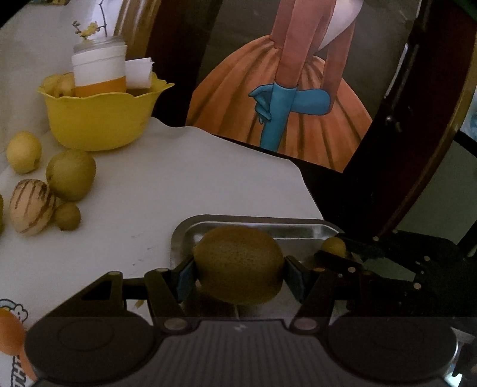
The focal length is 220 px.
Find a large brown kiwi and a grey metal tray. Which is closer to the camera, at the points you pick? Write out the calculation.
Large brown kiwi: at (239, 261), depth ≈ 12.7 cm
Grey metal tray: at (300, 238), depth ≈ 25.1 cm
Comparison: 12.7 < 25.1
Closer: large brown kiwi
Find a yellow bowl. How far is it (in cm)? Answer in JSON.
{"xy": [106, 121], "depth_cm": 22.2}
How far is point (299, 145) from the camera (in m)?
0.691
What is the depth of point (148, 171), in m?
0.271
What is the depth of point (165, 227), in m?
0.214
